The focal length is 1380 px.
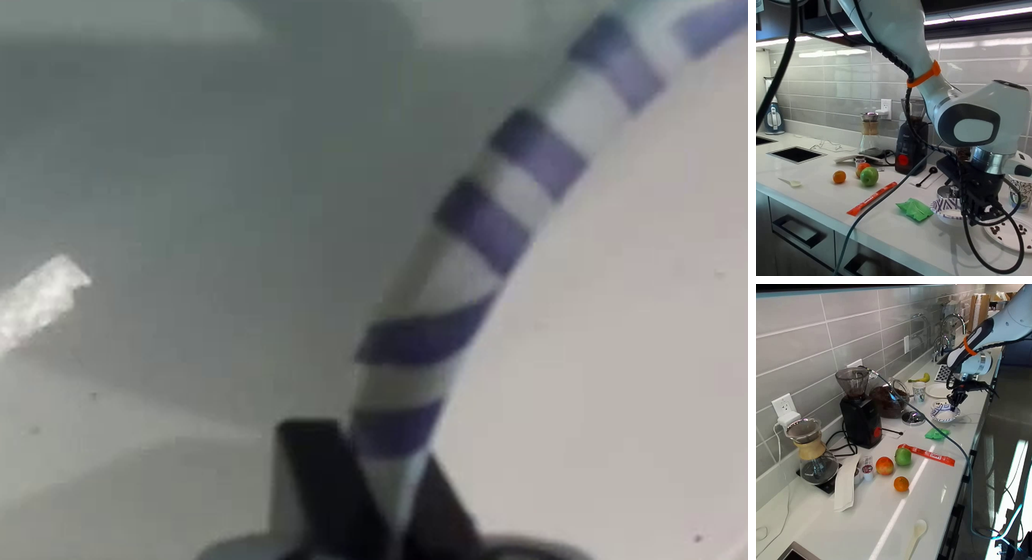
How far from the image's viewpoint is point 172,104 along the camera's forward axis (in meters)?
0.191

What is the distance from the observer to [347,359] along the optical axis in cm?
21.5

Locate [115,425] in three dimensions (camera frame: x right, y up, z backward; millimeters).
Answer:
(-39, -22, -204)

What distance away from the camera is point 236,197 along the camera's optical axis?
20.0cm

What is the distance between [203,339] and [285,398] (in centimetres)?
1.7

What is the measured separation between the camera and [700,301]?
0.768ft

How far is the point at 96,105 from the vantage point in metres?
0.187

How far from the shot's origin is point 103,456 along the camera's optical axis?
20.5cm

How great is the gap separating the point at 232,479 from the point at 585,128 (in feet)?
0.336

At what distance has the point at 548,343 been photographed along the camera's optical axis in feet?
0.742

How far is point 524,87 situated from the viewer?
0.691 ft

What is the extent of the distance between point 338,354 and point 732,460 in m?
0.075

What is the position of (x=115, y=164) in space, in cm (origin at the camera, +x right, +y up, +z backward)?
(-3.6, 1.6, -19.1)

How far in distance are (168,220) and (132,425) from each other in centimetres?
3.2

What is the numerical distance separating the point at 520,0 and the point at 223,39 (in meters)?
0.043

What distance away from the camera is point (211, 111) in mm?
194

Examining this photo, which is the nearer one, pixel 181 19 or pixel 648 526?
pixel 181 19

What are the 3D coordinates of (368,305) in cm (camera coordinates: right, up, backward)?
(-0.1, -0.4, -21.3)

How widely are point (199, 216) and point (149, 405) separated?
0.030m
